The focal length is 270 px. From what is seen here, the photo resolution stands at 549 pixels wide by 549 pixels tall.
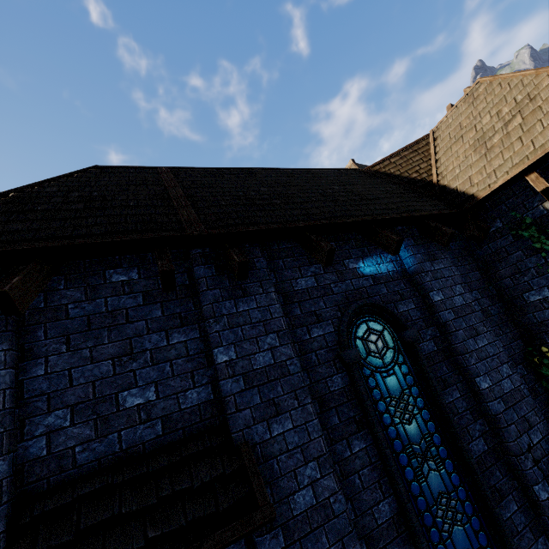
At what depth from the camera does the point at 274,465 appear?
2951mm

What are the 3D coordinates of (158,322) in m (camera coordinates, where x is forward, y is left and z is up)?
(3.41, 1.44, -0.59)

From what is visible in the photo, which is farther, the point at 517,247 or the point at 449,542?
the point at 517,247

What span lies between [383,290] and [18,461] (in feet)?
16.5

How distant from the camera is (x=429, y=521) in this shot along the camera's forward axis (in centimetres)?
342

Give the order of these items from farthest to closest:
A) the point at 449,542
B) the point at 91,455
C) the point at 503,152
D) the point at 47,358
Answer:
the point at 503,152 > the point at 449,542 > the point at 47,358 > the point at 91,455

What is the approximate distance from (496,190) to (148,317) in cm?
627

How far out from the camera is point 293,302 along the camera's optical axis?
413cm

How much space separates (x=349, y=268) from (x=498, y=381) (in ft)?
9.79

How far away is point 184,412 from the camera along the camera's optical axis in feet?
10.1

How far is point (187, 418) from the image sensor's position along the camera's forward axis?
10.1 ft

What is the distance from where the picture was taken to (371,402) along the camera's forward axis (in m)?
3.82

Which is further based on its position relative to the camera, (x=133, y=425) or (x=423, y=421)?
(x=423, y=421)

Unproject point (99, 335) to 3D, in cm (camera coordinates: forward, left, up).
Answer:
(314, 201, -70)

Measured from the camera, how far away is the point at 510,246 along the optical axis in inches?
214

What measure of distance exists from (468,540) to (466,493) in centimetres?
49

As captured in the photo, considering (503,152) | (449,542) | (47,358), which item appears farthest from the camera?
(503,152)

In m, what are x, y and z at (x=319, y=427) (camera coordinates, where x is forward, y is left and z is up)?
(3.28, -0.54, -1.83)

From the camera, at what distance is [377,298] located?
4672 millimetres

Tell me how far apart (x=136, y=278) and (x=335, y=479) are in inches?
133

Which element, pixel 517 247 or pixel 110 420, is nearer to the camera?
pixel 110 420

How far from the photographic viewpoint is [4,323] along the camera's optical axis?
2.75 m

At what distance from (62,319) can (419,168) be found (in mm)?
8460
